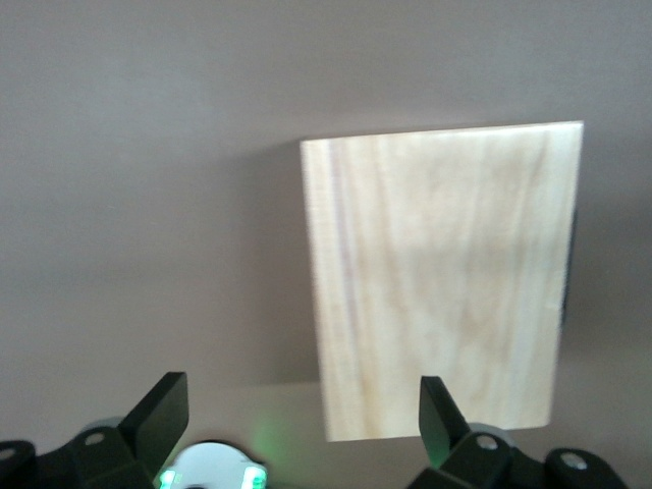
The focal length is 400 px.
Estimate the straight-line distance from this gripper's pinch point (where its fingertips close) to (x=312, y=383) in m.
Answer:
0.546

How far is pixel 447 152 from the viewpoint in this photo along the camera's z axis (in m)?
0.363

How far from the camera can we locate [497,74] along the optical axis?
543 mm

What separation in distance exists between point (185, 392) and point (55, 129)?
0.569m

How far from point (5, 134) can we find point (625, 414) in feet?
3.629

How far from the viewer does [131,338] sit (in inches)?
25.82

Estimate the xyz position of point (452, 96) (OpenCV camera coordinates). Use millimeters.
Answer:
(173, -214, 550)

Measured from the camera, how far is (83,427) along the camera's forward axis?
706mm

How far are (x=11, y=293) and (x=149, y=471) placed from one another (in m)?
0.680

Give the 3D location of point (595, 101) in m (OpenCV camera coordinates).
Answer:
(0.377, -0.209, 0.554)

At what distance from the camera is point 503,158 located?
0.366m

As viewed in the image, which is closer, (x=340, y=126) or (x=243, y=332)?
(x=340, y=126)

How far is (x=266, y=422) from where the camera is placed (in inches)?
27.79

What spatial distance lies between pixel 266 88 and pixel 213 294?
0.325 meters

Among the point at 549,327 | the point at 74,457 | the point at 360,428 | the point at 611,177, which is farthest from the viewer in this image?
the point at 611,177

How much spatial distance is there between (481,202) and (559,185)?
76 millimetres

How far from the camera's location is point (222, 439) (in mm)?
716

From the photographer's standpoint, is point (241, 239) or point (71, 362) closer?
point (241, 239)

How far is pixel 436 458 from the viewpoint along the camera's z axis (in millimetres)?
126

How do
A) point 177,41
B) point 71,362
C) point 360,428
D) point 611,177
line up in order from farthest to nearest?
1. point 71,362
2. point 611,177
3. point 177,41
4. point 360,428

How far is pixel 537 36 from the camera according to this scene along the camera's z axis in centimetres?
52.9

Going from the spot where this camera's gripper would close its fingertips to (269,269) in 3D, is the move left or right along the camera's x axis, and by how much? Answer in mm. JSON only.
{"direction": "left", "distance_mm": 84}

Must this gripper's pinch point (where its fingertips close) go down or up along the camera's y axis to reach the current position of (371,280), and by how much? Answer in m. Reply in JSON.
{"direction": "up", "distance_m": 0.030}

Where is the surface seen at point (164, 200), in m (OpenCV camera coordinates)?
(-0.246, -0.073, 0.589)

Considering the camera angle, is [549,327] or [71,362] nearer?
[549,327]

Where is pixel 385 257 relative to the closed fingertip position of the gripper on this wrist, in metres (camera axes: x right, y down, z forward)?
(0.066, -0.054, 0.227)

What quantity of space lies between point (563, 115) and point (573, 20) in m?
0.120
